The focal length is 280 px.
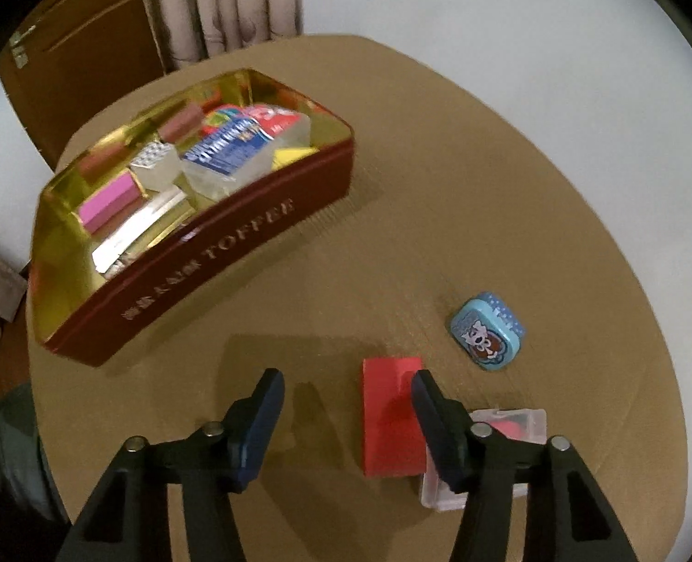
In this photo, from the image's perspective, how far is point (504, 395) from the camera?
0.153m

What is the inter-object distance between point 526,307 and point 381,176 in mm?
155

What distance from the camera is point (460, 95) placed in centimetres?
31.3

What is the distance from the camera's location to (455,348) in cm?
16.5

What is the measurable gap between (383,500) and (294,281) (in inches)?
5.64

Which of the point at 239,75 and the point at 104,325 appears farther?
the point at 239,75

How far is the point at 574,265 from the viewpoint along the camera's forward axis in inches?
8.04

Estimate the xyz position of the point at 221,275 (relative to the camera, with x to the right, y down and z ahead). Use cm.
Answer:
(-8.2, -0.4, 17.4)

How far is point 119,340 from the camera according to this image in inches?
5.49

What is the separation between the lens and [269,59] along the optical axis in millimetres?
334

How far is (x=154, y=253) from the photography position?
0.123m

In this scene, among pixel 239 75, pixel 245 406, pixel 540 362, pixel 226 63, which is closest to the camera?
pixel 245 406

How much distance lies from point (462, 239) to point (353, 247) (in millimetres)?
84

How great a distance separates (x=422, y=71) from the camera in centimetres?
34.2

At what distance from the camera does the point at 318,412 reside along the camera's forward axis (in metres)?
0.144

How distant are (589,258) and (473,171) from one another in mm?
154

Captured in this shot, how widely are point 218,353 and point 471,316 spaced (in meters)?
0.148

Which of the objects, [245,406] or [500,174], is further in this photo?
[500,174]

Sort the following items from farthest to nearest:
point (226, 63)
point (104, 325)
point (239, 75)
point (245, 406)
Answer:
point (226, 63), point (239, 75), point (104, 325), point (245, 406)

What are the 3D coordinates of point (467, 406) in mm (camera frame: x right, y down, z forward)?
(74, 76, 150)

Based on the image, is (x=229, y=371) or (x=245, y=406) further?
(x=229, y=371)

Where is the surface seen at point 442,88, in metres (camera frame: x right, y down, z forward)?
(0.136, -0.274, 0.318)

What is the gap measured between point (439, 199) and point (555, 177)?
0.193 metres
